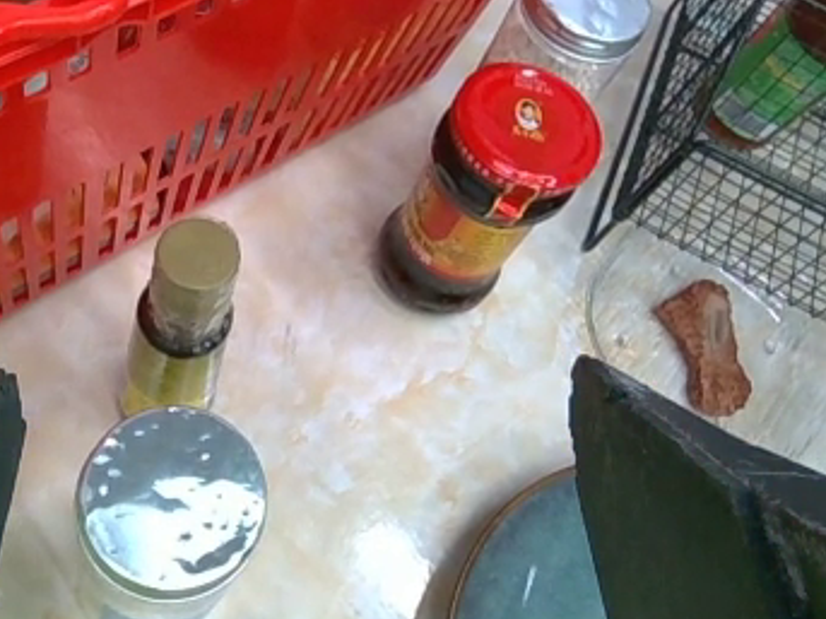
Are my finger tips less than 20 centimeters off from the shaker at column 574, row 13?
No
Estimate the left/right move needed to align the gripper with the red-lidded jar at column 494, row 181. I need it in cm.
8.4 centimeters to the right, roughly.
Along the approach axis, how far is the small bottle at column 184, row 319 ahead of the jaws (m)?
The small bottle at column 184, row 319: 0.118 meters.
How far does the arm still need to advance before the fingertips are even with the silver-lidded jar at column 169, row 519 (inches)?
Looks like 1.6 inches.
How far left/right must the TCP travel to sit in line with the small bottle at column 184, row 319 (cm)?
Looks like 3.7 centimeters to the left.
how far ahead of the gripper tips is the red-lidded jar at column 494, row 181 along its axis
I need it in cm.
19.6 centimeters.
